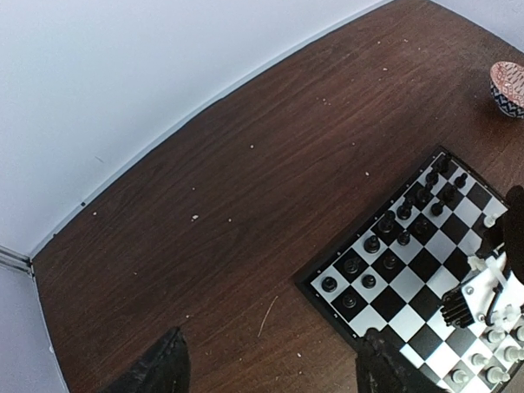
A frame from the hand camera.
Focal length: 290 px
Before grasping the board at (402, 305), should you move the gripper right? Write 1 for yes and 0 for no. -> 1
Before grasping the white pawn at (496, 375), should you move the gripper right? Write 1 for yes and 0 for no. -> 1
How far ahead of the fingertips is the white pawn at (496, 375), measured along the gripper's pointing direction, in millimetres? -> About 51mm along the axis.
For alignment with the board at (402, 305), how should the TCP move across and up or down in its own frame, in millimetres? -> Move 146mm right and 148mm down.
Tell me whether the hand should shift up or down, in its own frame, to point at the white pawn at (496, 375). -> Move the gripper down.
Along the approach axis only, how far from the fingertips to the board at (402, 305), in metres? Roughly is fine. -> Roughly 0.15m ahead of the tips.
